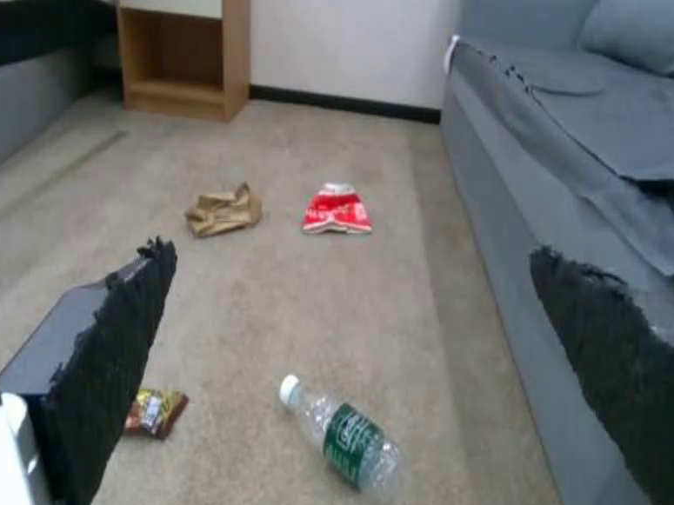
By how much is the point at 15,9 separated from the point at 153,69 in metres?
0.617

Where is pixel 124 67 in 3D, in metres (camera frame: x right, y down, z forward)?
(-0.777, -0.508, 1.503)

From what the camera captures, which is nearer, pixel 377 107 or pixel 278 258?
pixel 278 258

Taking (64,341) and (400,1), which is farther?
(400,1)

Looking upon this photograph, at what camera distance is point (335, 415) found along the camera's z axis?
0.533m

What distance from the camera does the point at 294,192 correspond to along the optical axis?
1165 mm

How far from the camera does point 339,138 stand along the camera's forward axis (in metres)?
1.545

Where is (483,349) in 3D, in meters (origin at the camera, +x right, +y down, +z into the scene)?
(0.260, 0.130, 0.763)

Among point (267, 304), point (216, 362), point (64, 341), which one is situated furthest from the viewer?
point (267, 304)

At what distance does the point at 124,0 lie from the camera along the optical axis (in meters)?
1.429

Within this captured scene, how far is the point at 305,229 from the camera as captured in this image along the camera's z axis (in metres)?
1.002

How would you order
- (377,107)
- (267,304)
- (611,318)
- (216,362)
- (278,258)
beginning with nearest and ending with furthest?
(611,318)
(216,362)
(267,304)
(278,258)
(377,107)

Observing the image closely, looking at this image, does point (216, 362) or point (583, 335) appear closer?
point (583, 335)

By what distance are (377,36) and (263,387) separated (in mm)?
1382

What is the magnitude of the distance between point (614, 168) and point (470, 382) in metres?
0.321

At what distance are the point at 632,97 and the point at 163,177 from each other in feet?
3.546

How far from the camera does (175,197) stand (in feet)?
3.505

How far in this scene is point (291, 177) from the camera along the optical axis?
1.244m

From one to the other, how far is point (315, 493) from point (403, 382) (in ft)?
0.716

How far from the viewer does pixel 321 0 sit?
66.69 inches

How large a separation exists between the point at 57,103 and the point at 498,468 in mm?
1542

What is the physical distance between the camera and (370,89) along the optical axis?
70.88 inches

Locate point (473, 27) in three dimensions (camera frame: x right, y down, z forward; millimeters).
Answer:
(478, -595, 1515)
